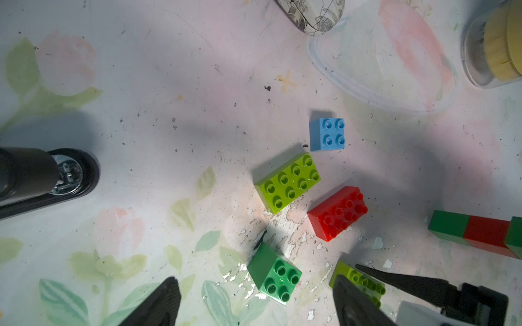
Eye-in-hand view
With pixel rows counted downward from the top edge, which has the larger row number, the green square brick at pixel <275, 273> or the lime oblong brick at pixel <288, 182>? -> The green square brick.
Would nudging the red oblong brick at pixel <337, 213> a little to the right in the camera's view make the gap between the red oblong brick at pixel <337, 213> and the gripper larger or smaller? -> Larger.
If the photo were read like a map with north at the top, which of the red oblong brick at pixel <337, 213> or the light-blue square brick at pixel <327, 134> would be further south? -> The red oblong brick.
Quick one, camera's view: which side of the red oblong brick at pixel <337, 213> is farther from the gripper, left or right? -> Right.
